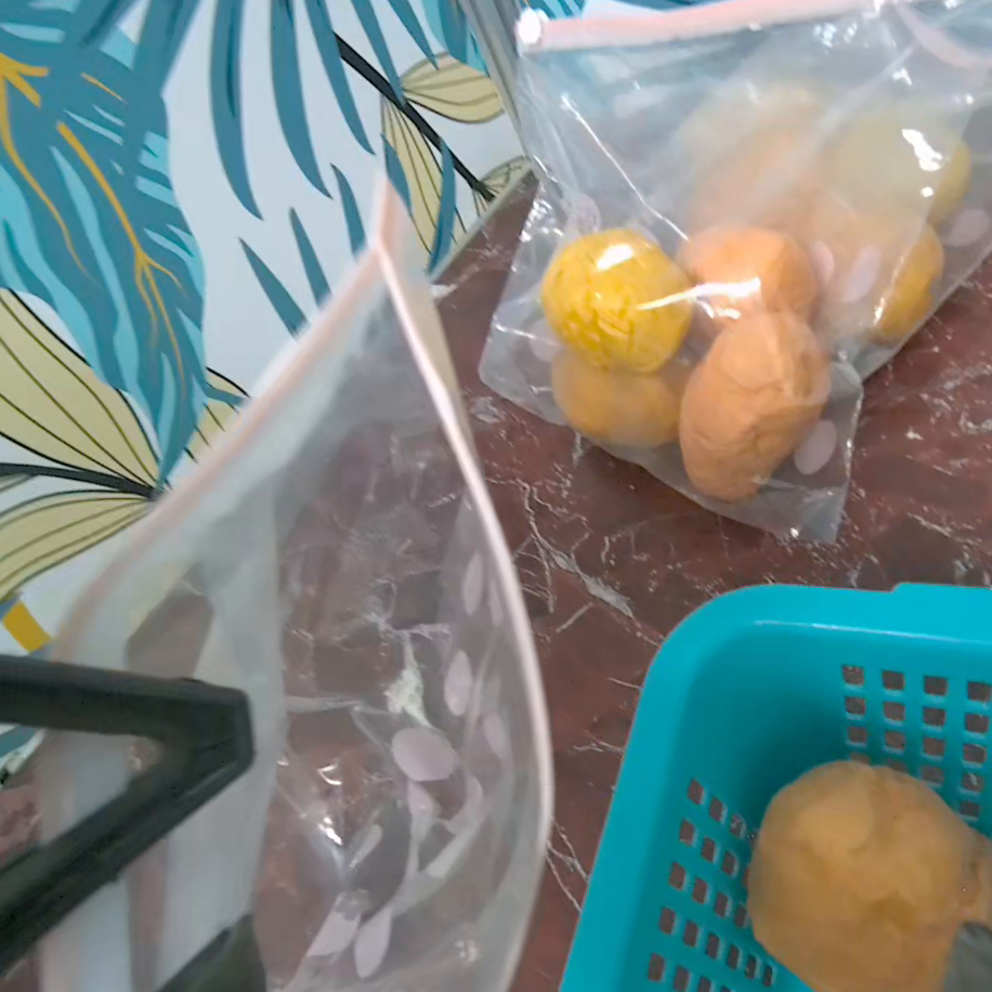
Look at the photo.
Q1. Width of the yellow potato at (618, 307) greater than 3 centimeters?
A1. Yes

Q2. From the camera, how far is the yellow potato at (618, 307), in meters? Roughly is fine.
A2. The camera is 0.31 meters from the yellow potato at (618, 307).

